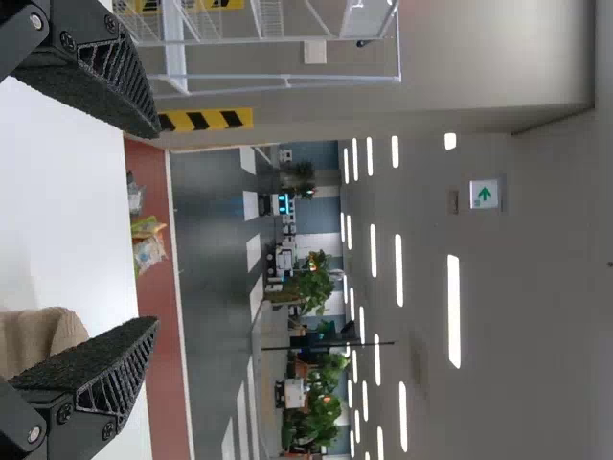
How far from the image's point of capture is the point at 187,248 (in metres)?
3.362

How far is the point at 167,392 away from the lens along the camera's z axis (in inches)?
106.66

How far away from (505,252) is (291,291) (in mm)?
6595

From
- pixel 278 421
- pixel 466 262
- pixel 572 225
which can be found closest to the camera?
pixel 572 225

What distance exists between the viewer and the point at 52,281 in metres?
0.378

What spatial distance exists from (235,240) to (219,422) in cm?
249.9

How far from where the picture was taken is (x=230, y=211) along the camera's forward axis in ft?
17.640

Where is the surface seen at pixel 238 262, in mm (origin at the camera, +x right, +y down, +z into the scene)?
(-1036, 547, 5759)

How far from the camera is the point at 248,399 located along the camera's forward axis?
5847 mm

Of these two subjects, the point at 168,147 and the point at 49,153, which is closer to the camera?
the point at 49,153

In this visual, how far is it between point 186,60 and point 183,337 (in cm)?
217.9

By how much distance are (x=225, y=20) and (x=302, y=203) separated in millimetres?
9605

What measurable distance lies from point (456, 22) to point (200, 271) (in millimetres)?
2973

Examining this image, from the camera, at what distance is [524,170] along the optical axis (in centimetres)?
274.9

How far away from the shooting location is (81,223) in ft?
1.417

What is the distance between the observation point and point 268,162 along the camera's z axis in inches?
443.38

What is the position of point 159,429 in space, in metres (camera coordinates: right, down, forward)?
(-0.998, 1.388, 2.541)

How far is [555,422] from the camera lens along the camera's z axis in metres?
2.547

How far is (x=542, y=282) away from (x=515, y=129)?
110.1 cm

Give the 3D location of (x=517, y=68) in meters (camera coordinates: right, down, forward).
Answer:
(1.155, -0.861, 2.031)

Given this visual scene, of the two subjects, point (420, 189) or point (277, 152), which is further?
point (277, 152)

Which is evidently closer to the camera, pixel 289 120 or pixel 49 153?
pixel 49 153

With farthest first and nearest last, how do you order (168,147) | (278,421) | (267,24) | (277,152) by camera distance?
(277,152) > (278,421) > (168,147) > (267,24)
